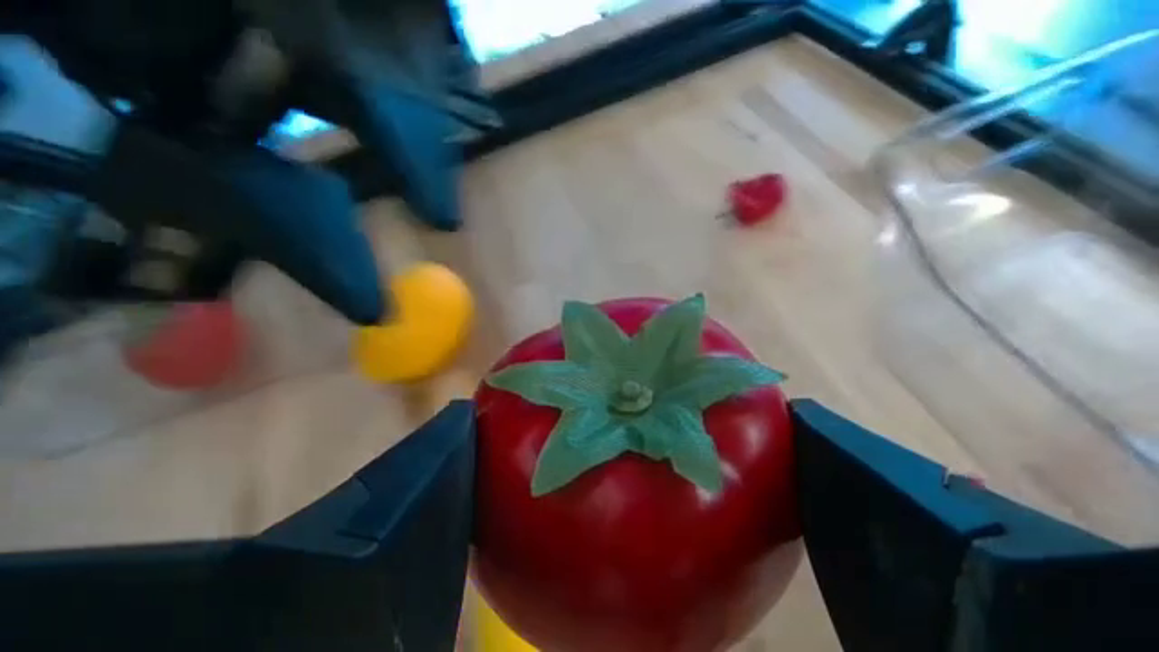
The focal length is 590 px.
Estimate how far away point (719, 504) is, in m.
0.094
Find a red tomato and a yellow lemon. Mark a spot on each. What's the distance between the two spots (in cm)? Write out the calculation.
Red tomato: pixel (187, 354), depth ~ 36.4 cm
Yellow lemon: pixel (404, 350), depth ~ 33.6 cm
Offset across the image ~ 14.6 cm
Depth offset = 36.4 - 33.6 = 2.8 cm
Distance = sqrt(offset across the image**2 + depth offset**2) = sqrt(14.6**2 + 2.8**2) = 14.9 cm
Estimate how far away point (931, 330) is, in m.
0.306
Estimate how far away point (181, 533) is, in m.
0.335
